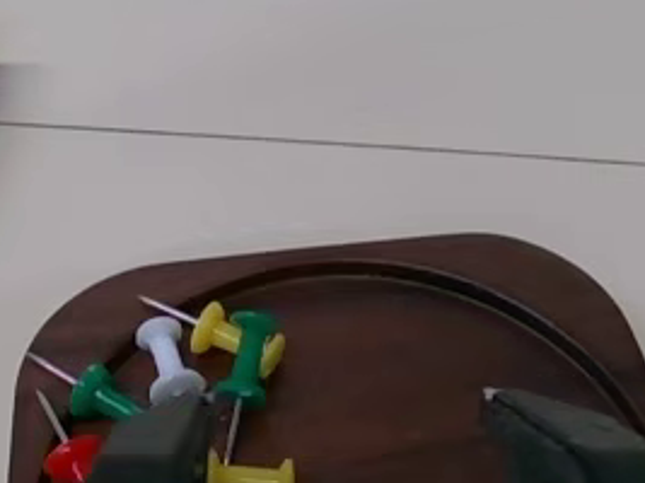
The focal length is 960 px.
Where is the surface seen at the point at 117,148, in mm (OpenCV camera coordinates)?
(-41, -18, 192)

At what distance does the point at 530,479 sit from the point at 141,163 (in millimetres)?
122

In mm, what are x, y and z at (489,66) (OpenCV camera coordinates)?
(36, -37, 214)

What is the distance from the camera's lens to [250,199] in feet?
0.60

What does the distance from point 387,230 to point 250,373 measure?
0.05m

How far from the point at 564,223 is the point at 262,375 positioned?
7.1cm

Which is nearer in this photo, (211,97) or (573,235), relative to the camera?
(573,235)

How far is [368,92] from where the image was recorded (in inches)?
8.12

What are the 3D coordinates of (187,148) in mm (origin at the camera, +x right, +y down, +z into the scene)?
(-27, -18, 193)

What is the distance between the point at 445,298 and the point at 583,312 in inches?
0.85

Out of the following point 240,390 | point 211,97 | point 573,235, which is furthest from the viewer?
point 211,97

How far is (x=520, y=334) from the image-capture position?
0.15 metres

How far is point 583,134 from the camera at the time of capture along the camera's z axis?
0.20 m

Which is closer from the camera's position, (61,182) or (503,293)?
(503,293)

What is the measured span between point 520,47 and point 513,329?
9.0 cm

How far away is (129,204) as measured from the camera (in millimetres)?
181

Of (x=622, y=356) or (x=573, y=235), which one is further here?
(x=573, y=235)

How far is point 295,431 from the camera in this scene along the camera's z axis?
5.37 inches

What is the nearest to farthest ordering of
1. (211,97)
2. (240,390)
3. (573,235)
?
1. (240,390)
2. (573,235)
3. (211,97)

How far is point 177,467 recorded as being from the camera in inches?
3.03

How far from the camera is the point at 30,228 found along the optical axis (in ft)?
0.58

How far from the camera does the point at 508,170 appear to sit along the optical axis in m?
0.19
